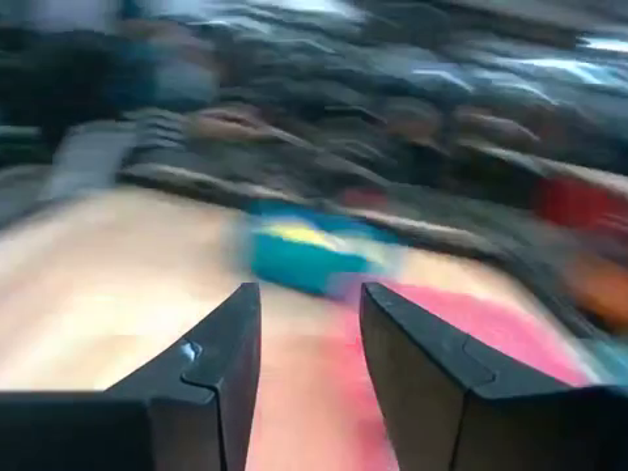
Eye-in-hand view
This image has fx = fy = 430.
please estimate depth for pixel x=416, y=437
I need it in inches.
around 3.1 inches
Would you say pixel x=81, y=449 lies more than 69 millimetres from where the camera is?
no
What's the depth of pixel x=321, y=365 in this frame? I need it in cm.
around 39.9 centimetres
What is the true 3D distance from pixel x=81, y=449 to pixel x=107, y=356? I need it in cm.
around 35.4 centimetres
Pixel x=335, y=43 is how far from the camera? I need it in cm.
around 93.2 centimetres
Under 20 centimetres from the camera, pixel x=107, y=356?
no
